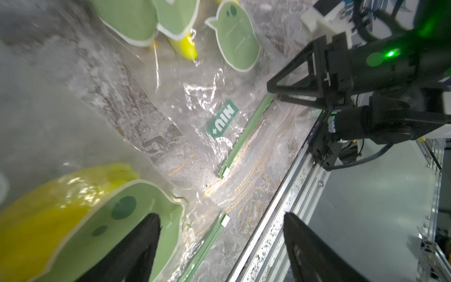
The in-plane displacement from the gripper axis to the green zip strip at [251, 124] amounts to 5.1 cm to the right and 2.4 cm down.
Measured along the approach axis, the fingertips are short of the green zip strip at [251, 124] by 19.0 cm.
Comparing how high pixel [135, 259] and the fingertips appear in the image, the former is lower.
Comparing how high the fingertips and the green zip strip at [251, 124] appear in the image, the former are lower.
